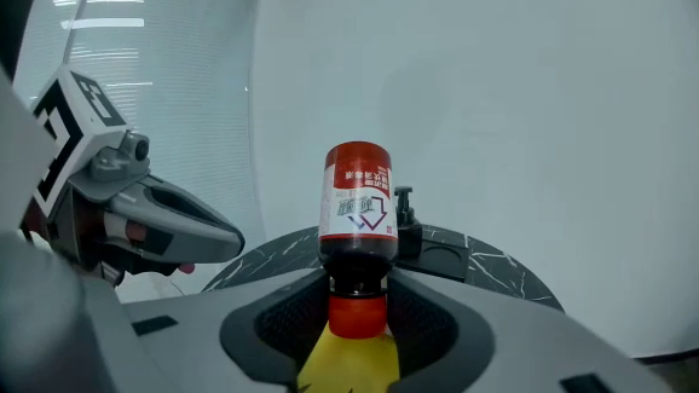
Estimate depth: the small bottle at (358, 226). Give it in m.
0.098 m
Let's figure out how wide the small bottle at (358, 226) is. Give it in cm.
4.5 cm
